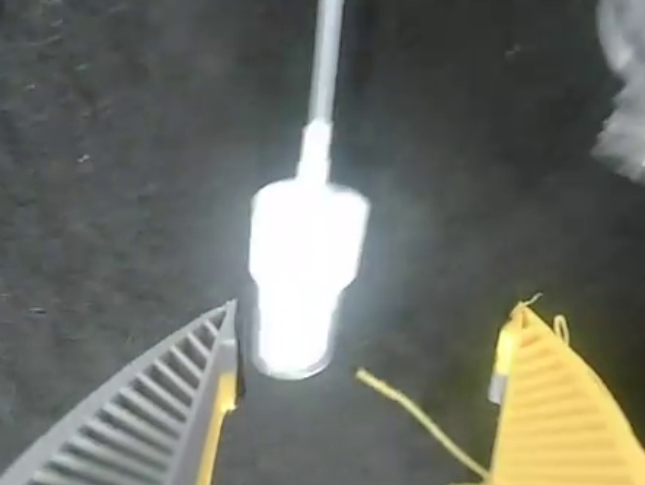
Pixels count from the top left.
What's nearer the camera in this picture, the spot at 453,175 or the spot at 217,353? the spot at 217,353
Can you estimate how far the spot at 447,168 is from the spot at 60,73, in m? 0.087 m
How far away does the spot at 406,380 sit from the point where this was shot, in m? 0.176 m
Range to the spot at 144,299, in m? 0.163 m
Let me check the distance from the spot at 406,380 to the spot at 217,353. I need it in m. 0.076 m
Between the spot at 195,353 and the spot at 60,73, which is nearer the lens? the spot at 195,353
